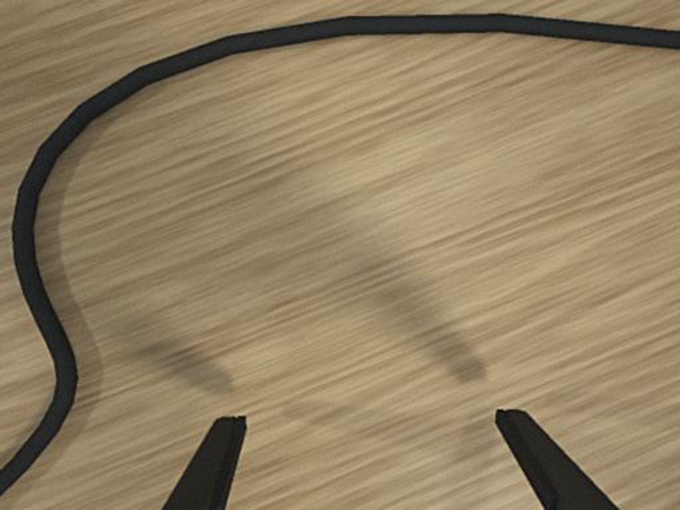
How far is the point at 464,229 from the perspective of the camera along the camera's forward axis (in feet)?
0.427

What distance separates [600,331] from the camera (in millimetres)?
130

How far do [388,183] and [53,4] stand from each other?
0.109 metres

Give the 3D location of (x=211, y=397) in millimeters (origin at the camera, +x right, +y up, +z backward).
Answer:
(-35, -39, -124)

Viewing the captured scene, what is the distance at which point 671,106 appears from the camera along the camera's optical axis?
0.135 meters

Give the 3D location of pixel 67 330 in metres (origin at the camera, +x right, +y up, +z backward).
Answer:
(-0.075, -0.021, -0.124)

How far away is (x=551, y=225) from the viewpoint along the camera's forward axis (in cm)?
13.1

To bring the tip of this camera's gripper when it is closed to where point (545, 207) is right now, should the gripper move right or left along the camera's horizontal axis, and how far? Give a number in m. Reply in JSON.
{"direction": "right", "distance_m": 0.052}

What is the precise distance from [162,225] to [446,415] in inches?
3.79

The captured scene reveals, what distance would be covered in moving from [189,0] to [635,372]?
168 mm

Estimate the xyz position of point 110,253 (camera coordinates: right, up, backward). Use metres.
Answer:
(-0.064, 0.001, -0.125)

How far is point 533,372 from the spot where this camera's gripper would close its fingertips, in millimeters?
50

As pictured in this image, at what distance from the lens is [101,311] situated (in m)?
0.124

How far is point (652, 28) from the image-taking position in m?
0.131

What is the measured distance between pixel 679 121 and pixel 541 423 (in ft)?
0.324

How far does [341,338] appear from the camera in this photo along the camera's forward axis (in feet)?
0.416

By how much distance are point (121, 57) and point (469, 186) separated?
0.350 ft

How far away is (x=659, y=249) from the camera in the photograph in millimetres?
132

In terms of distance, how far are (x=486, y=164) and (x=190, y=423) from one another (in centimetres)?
11.1

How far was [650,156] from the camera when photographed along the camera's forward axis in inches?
5.27

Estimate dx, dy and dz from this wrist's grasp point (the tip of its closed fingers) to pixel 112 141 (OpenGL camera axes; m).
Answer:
(-0.072, 0.074, -0.012)
